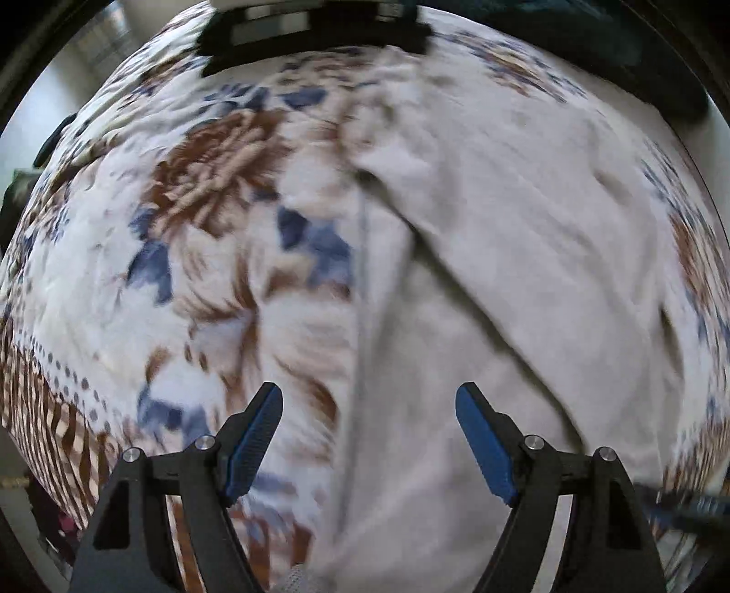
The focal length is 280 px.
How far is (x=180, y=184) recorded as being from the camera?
169 millimetres

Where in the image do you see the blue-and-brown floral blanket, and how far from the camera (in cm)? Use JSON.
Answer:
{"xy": [183, 219], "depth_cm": 16.1}

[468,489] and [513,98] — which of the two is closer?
[468,489]

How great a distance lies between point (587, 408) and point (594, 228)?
13.1cm

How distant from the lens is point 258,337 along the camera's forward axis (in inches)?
5.60

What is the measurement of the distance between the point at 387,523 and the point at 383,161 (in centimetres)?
22.0

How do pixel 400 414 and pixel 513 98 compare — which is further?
pixel 513 98

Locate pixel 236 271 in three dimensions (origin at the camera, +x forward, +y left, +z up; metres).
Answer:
(0.152, 0.078, 0.022)

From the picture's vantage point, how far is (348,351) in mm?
136

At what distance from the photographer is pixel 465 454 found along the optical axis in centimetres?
11.7

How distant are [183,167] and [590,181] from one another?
364 mm

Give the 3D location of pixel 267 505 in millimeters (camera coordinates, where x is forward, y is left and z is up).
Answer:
(118, 55, -108)

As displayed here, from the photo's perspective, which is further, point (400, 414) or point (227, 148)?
point (227, 148)

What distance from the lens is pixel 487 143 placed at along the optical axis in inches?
7.01

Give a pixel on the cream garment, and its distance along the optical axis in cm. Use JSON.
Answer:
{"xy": [502, 256], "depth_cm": 14.6}

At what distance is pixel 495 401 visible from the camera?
12.4cm

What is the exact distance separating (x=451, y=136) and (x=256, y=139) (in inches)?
6.02

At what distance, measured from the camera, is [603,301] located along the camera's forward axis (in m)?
0.132

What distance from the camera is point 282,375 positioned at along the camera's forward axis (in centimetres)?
13.7
